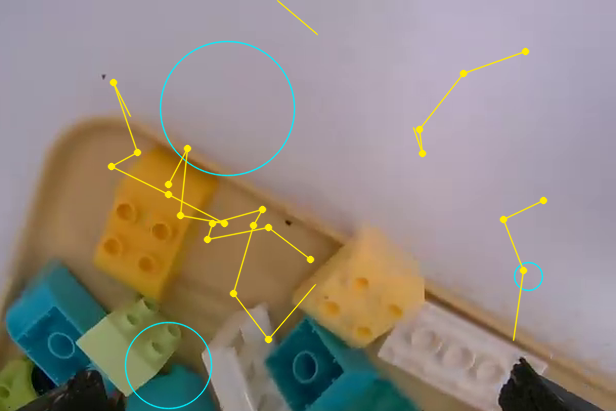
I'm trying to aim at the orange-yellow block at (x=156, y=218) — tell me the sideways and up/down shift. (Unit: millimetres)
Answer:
left by 57 / up by 13
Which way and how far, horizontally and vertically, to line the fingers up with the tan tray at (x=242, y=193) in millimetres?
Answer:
left by 24 / up by 17
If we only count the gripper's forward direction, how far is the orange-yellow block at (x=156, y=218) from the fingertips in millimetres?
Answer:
80
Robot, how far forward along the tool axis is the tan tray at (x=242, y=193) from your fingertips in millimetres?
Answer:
96
